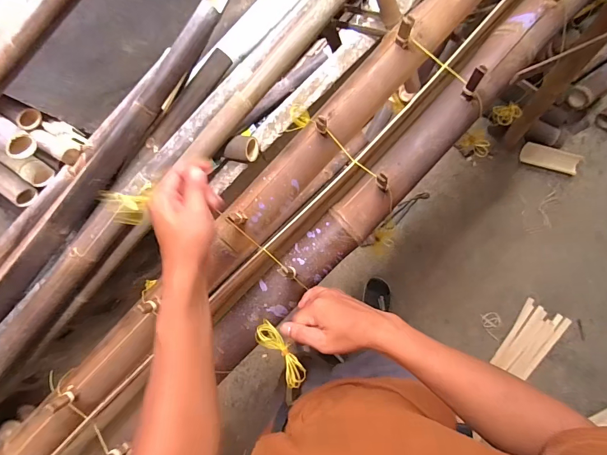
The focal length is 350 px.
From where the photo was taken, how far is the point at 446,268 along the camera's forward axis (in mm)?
1446

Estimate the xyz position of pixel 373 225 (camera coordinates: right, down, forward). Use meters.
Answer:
(0.108, -0.003, 0.535)

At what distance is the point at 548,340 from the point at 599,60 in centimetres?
112.3

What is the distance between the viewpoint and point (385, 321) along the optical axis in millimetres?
457

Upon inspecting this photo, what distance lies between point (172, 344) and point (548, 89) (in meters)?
1.213

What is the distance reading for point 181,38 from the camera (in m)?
1.035

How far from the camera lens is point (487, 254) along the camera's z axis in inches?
55.47

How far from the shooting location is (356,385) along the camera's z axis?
591 mm

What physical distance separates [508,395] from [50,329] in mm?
1245

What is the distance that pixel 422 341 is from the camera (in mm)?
436

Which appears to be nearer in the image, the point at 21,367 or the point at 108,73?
the point at 21,367

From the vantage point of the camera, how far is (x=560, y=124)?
1324 millimetres

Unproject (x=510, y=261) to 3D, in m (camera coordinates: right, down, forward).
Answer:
(0.832, 0.137, 1.386)

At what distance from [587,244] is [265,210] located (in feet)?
4.648

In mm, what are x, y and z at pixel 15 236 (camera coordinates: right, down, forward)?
(-962, 29, 1213)

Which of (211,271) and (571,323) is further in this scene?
(571,323)

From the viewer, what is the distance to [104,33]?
3.671 feet

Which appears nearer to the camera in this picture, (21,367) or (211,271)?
(211,271)

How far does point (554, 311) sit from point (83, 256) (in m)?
1.654

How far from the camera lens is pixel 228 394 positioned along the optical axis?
1.503 metres

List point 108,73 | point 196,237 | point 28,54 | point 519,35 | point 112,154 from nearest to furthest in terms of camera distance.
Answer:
1. point 196,237
2. point 519,35
3. point 28,54
4. point 112,154
5. point 108,73

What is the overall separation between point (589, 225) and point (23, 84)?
6.551ft

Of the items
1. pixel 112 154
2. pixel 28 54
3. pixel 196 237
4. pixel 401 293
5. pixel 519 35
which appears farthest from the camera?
pixel 401 293
